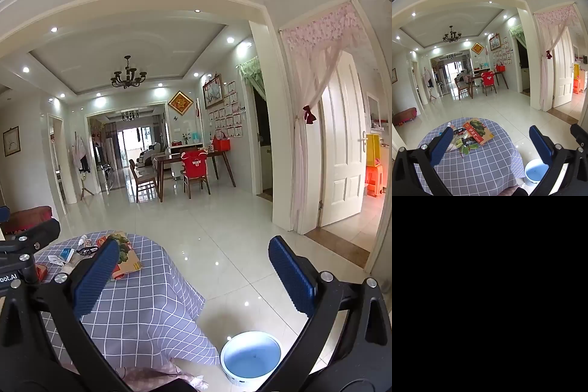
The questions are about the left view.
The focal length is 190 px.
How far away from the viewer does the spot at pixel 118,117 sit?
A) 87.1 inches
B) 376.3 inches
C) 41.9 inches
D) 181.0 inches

D

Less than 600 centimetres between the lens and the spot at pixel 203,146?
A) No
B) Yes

B

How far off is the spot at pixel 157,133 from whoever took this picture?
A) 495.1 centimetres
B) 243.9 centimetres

A

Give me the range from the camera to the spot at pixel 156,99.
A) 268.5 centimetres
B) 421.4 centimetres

B

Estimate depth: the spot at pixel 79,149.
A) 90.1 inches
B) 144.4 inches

B

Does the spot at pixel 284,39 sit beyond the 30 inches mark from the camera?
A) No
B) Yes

B

